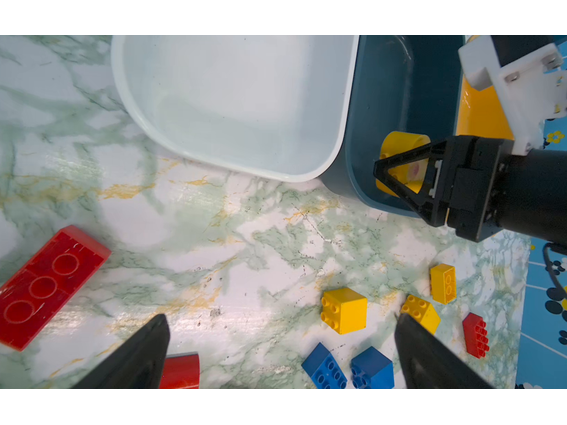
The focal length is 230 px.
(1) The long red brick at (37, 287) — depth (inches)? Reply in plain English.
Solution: Depth: 5.8 in.
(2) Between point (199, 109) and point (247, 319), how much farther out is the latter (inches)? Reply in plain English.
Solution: Around 1.8 in, I think.
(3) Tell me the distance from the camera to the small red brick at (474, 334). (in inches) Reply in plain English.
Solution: The camera is 17.1 in from the small red brick at (474, 334).
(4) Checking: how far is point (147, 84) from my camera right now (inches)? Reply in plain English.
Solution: Roughly 6.8 in from the viewpoint.
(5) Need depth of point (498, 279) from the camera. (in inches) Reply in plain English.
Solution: Point (498, 279) sits about 20.0 in away.
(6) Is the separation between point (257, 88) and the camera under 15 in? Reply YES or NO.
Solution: YES
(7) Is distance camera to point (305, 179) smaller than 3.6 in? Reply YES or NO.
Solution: NO
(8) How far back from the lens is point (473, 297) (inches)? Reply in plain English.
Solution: Roughly 18.0 in from the viewpoint.
